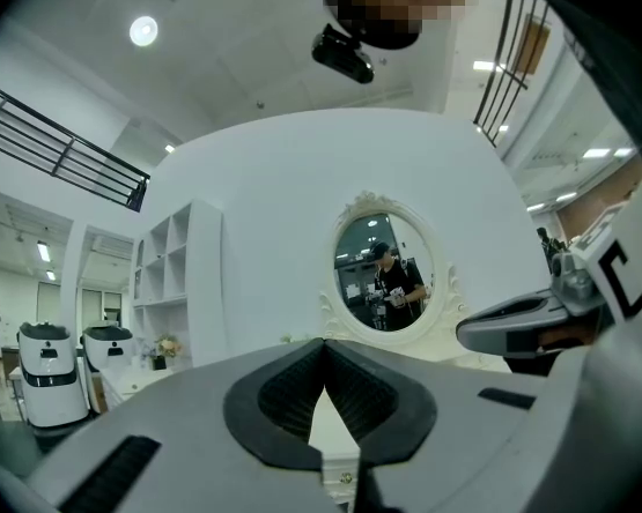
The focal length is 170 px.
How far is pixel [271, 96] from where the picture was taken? Pixel [271, 96] sits about 317.7 centimetres away.
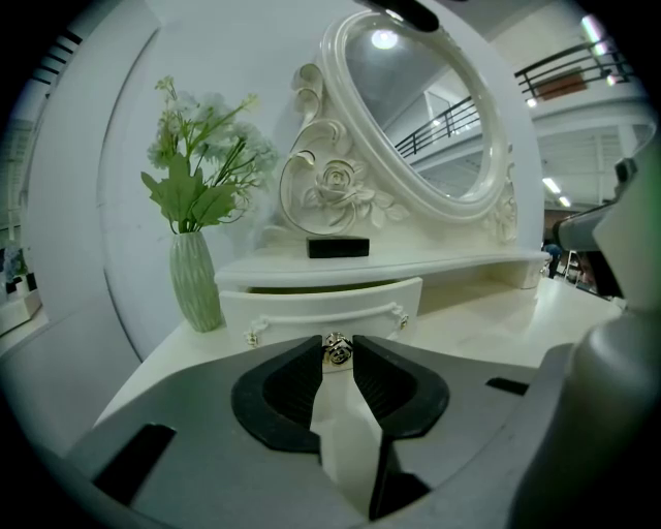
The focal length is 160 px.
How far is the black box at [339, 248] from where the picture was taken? The black box at [339, 248] sits about 14.6 centimetres away.
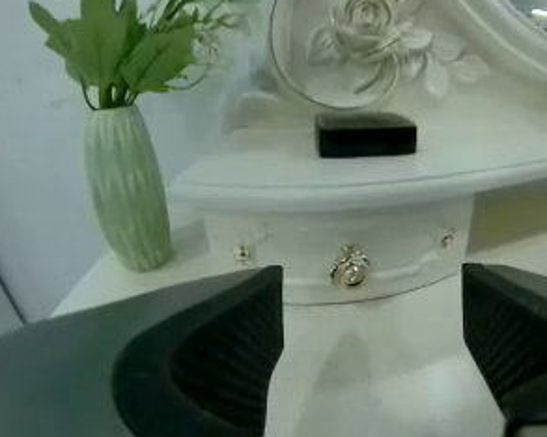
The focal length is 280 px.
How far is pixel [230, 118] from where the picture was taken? Pixel [230, 118] sits about 24.7 centimetres away.
